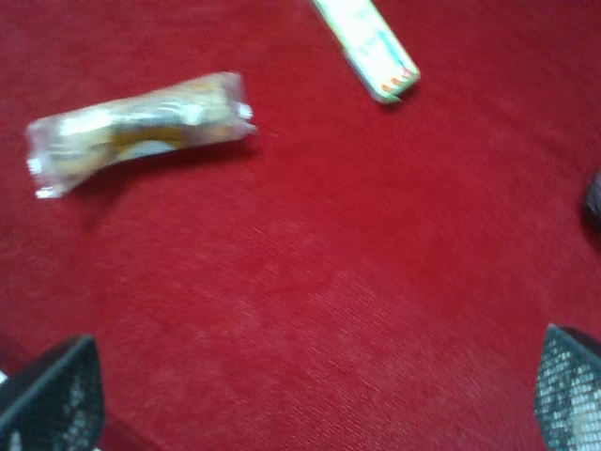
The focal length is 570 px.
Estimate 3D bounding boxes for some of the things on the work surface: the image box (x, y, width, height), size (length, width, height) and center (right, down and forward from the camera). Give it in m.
clear plastic snack packet: [27, 72, 227, 126], [0.136, 0.048, 0.041], [-0.099, -0.059, 0.362] m

